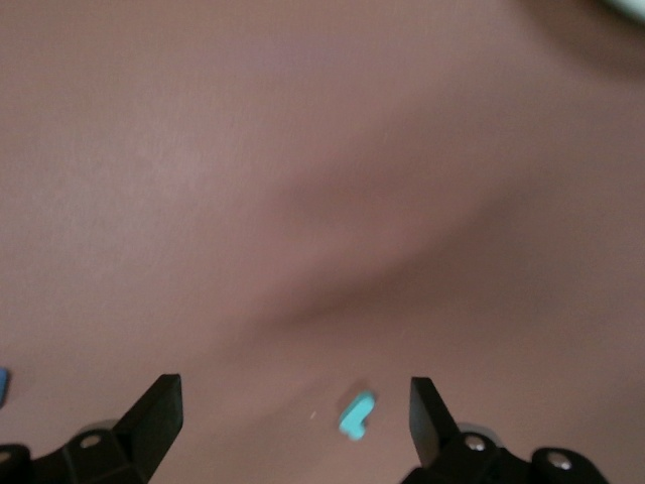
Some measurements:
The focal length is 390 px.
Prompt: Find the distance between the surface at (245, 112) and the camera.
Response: 20.5 centimeters

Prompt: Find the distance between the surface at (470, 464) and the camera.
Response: 9.6 centimeters

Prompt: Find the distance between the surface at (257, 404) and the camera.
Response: 23.6 centimeters

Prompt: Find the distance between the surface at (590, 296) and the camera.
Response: 23.1 centimeters

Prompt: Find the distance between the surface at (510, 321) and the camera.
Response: 23.2 centimeters

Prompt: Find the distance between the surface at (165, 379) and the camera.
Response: 14.1 centimeters

